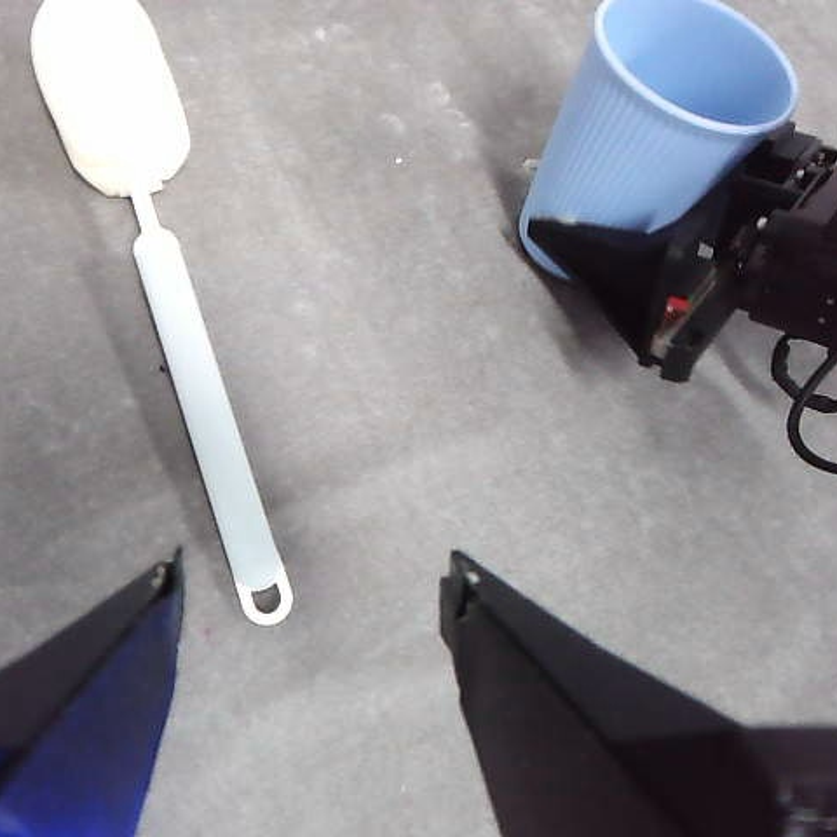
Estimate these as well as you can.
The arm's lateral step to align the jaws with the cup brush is 0.045 meters left.
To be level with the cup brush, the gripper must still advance 0.183 meters.
